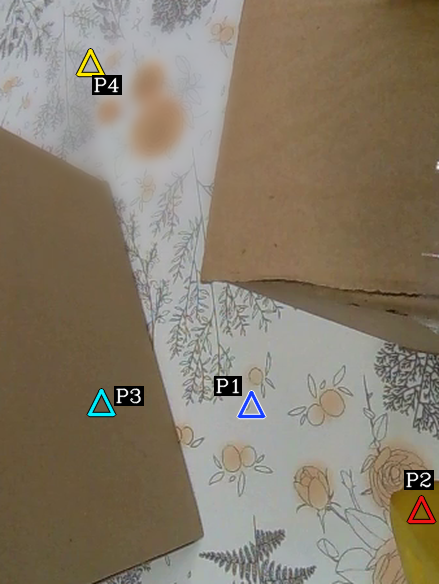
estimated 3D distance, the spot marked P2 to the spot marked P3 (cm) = 18.0
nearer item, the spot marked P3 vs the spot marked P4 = spot marked P3
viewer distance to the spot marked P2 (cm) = 9.1
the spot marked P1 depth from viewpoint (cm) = 26.7
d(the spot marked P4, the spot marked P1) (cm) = 29.9
